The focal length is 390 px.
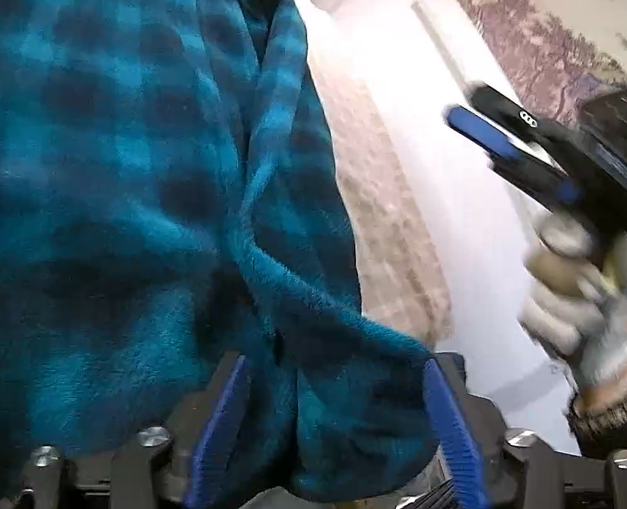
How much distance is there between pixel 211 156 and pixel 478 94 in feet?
0.532

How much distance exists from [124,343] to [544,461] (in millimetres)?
131

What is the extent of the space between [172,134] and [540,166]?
0.828 ft

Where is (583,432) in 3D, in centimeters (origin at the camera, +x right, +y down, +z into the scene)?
(25.1, 16.6, 26.8)

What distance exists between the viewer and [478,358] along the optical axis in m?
1.026

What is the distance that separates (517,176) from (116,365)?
286 mm

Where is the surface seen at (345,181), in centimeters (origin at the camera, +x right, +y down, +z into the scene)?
(3.2, -7.4, 38.7)

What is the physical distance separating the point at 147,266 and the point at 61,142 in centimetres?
6.1

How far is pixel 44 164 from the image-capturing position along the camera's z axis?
0.373ft

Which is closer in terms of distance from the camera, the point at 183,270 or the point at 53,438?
the point at 53,438

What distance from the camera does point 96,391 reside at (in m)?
0.104

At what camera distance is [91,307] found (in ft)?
0.376

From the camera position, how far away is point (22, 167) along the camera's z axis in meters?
0.106

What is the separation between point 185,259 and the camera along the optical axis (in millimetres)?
149

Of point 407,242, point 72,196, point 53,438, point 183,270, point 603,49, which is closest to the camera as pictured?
point 53,438

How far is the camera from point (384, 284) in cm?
37.4

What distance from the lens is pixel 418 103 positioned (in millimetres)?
1115

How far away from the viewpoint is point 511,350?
967 mm

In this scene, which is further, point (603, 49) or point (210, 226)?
point (603, 49)

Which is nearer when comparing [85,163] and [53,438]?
[53,438]

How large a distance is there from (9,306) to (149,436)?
0.065 metres

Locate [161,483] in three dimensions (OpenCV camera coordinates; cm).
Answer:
(-3.2, 4.7, 6.6)

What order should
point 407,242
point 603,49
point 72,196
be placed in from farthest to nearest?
point 603,49 > point 407,242 > point 72,196
